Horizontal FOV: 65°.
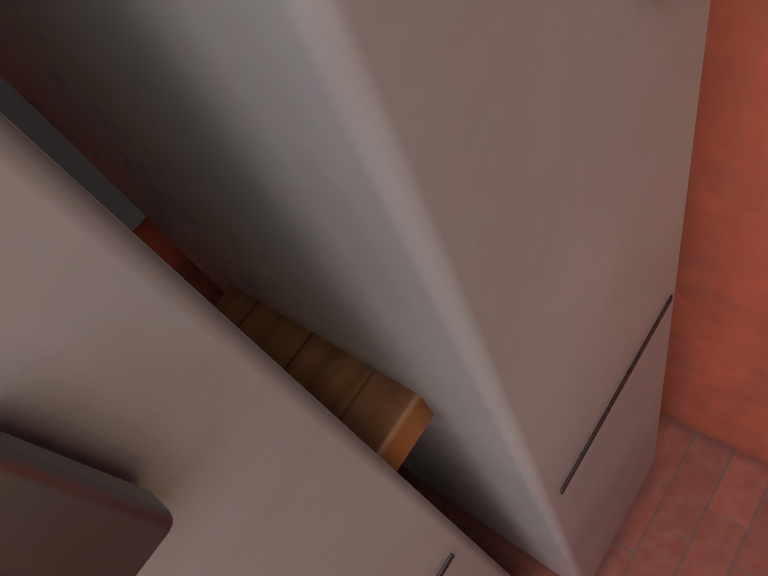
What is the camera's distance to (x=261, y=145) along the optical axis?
0.403 m

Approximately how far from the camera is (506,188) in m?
0.440

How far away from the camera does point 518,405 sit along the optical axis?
653mm

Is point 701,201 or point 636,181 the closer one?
point 636,181

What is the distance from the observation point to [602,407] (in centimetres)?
100.9

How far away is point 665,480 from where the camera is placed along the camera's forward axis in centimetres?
197.0

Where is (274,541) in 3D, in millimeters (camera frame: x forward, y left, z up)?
(564, 103, -239)

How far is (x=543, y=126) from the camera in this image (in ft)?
1.474

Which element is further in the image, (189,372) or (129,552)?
(189,372)

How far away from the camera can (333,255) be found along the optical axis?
0.513m

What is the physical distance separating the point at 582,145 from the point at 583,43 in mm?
96

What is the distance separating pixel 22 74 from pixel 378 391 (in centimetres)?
57.4

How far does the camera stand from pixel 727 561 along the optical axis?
1802 mm

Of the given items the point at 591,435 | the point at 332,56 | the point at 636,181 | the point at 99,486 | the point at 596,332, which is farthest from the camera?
the point at 591,435

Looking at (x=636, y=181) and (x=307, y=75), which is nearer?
(x=307, y=75)

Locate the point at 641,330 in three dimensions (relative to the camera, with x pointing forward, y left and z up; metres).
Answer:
(1.022, -0.440, -0.073)

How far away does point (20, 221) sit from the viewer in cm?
28.6

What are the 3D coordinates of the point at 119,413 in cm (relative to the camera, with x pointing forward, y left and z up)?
(37.2, 16.5, -7.8)

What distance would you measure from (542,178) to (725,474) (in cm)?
186.9

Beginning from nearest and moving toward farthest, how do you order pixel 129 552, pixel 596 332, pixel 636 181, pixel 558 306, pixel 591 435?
pixel 129 552 < pixel 558 306 < pixel 636 181 < pixel 596 332 < pixel 591 435

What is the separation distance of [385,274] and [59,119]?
53.9 centimetres

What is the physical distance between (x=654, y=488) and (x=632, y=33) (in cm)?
182.9

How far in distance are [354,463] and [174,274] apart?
0.332 metres
